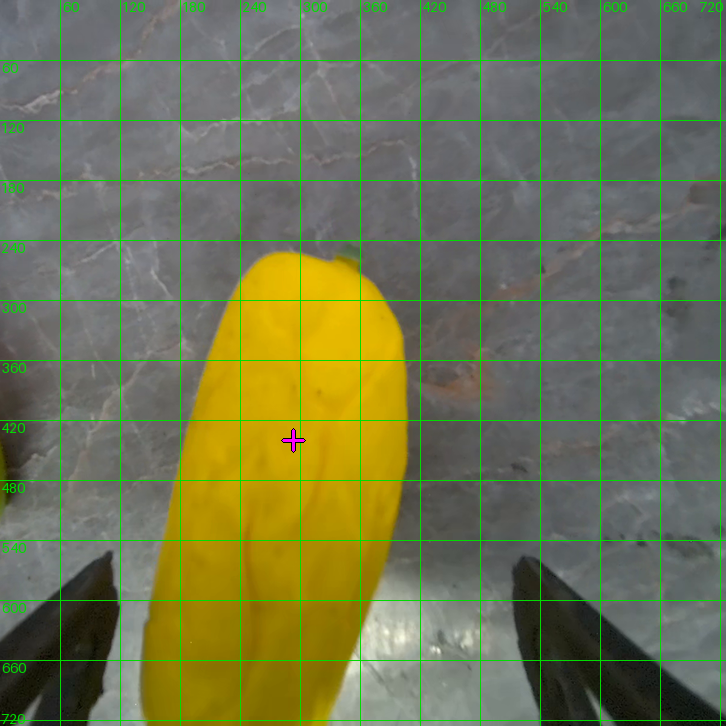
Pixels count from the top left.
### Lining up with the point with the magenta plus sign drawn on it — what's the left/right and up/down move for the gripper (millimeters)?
2 left; 44 up

